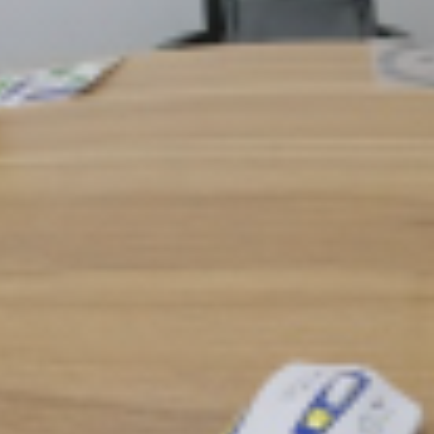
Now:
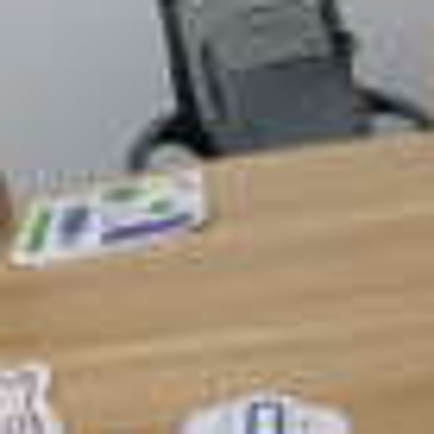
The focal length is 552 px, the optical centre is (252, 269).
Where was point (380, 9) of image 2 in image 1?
out of view
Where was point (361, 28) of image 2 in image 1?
out of view
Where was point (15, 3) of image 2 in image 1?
out of view
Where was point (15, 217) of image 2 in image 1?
out of view
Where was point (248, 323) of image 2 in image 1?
[55, 150]
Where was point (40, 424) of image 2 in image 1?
out of view
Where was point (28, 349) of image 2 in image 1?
out of view
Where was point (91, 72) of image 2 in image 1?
out of view
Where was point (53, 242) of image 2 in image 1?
out of view
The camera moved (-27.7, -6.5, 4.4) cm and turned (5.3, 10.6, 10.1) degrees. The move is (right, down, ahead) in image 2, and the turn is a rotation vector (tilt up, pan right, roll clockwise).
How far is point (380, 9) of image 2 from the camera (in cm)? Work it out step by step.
Same point in image 1: out of view, so can't triangulate
Estimated depth ~ 158.7 cm
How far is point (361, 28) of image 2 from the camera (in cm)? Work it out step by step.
Same point in image 1: out of view, so can't triangulate
Estimated depth ~ 161.8 cm
